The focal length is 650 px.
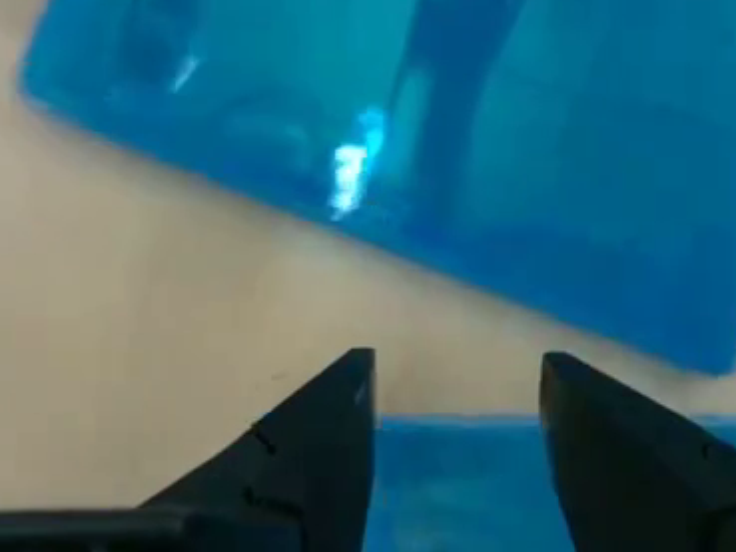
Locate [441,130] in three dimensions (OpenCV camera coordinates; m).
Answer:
(0.018, -0.035, 0.153)

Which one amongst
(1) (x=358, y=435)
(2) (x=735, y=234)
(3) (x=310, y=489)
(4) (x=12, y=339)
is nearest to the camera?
(3) (x=310, y=489)

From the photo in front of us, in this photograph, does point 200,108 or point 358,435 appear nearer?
point 358,435

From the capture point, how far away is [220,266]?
141mm

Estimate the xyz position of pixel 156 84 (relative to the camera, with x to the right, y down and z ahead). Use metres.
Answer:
(-0.045, -0.041, 0.140)

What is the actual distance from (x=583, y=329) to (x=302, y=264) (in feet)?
0.235

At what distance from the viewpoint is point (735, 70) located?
0.559 ft

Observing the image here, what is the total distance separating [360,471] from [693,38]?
15.1 cm

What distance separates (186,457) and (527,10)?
13.2 cm

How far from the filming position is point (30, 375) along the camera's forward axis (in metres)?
0.133

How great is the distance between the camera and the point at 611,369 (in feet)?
0.526

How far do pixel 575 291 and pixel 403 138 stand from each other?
5.7cm

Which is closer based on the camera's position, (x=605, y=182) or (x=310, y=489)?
(x=310, y=489)

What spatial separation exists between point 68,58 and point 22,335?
0.058m

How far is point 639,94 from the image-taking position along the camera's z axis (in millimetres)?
164

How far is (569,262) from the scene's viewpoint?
0.521 ft

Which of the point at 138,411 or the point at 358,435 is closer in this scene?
the point at 358,435

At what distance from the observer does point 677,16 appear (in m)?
0.167

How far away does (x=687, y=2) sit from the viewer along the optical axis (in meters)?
0.168

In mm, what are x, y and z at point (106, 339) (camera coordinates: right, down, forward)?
(-54, 13, 136)

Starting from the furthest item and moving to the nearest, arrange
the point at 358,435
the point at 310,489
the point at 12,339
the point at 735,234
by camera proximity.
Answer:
the point at 735,234
the point at 12,339
the point at 358,435
the point at 310,489

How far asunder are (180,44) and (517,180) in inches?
3.27

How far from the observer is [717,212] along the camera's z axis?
6.62 inches
